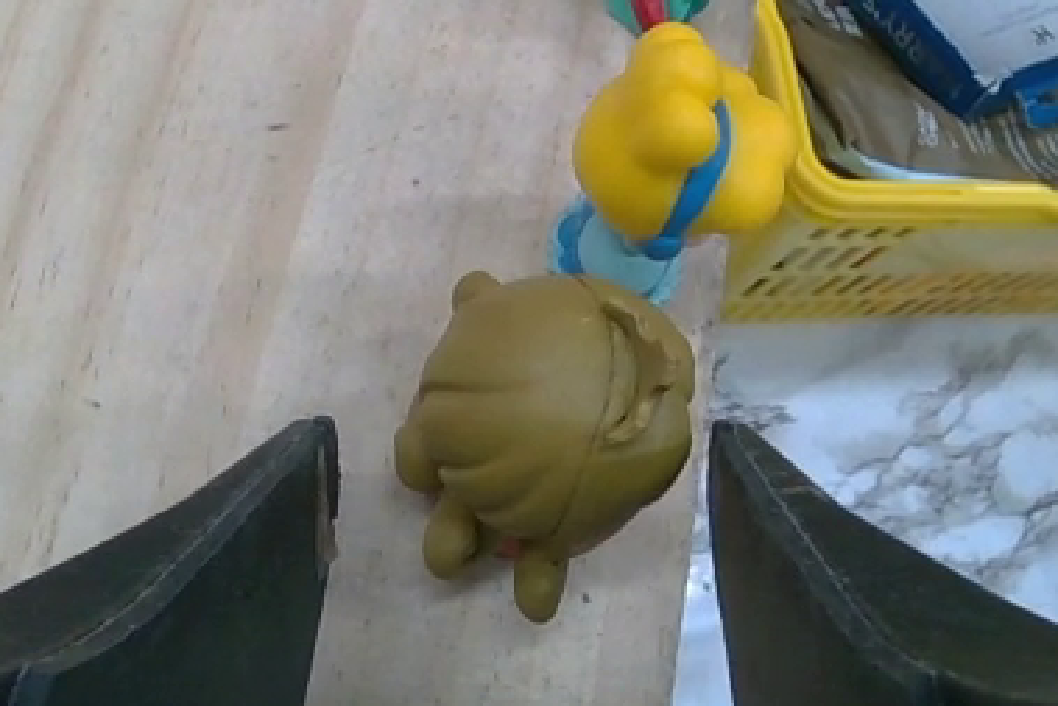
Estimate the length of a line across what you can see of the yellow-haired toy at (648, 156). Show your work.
Real size ≈ 3.1 cm
Edge pixels: (576, 134), (779, 196)
Apparent size = √((779 - 576)² + (196 - 134)²) = 212 px
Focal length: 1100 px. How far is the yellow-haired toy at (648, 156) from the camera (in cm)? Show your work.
Distance from the camera = focal length · real size / apparent size = 1100 · 3.1 / 212 = 16.1 cm
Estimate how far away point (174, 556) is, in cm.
9.5
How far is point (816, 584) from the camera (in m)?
0.088
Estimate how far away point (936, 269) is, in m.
0.601
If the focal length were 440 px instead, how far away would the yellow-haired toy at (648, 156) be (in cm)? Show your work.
Distance from the camera = focal length · real size / apparent size = 440 · 3.1 / 212 = 6.4 cm
